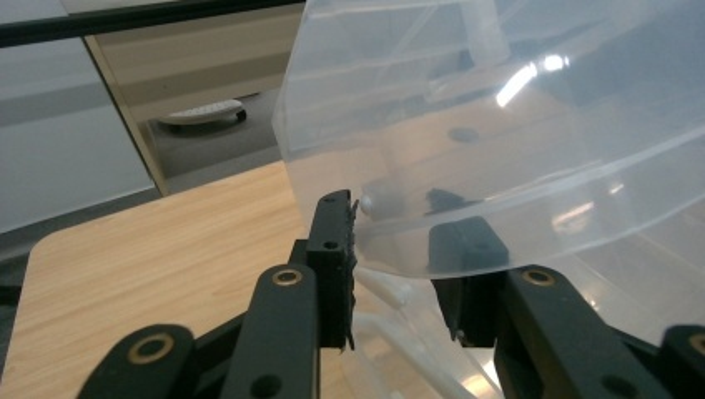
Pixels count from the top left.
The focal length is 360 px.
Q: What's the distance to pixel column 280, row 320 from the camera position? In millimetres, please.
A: Looks like 61 millimeters.
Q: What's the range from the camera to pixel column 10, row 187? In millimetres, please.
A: The camera is 1132 millimeters from pixel column 10, row 187.
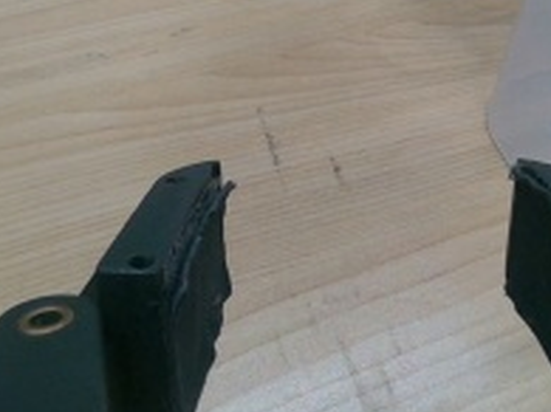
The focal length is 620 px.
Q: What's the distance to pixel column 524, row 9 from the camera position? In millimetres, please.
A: Looks like 192 millimeters.
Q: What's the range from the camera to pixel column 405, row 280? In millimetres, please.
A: The camera is 208 millimeters from pixel column 405, row 280.
